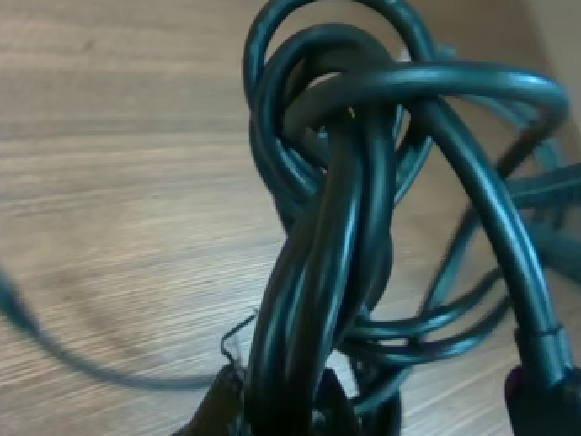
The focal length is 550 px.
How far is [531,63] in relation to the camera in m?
0.820

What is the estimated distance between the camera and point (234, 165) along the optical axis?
45.4 centimetres

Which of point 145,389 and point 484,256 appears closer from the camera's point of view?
point 145,389

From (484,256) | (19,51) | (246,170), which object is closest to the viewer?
(19,51)

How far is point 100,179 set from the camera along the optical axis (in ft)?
1.257

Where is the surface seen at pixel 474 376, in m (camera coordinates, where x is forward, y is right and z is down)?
(0.555, 0.183, 0.158)

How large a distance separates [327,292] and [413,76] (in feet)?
0.124

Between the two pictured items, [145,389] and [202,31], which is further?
[202,31]

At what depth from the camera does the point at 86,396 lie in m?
0.340

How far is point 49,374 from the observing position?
0.331 metres

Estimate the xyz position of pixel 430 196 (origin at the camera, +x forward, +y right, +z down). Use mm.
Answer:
(592, 150, -24)

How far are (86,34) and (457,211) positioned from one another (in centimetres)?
41.9

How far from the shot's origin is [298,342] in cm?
8.3

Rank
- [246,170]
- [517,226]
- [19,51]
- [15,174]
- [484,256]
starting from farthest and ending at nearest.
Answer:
[484,256] > [246,170] > [19,51] > [15,174] > [517,226]

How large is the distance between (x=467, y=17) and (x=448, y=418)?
0.524m

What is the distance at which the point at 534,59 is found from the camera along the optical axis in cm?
82.7

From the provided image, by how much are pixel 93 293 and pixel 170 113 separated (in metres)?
0.156

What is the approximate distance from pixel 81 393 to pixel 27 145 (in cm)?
16.6

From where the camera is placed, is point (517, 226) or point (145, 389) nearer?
point (517, 226)

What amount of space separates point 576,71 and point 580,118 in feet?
0.237

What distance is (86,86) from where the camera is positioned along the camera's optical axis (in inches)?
15.60

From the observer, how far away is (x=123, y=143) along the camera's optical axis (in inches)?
15.79

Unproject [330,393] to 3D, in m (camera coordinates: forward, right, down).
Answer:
(0.082, 0.006, 0.026)
